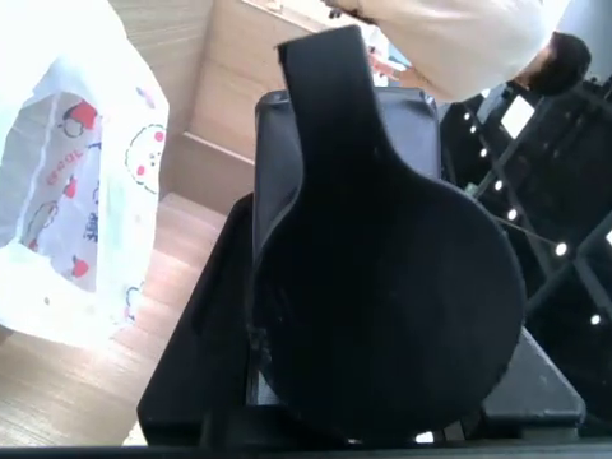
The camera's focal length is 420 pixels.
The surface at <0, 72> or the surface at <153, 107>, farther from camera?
The surface at <153, 107>

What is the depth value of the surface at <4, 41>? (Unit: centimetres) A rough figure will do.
29 centimetres

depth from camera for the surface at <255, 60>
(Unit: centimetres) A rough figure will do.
76 centimetres

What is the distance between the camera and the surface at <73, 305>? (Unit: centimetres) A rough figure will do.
45 centimetres

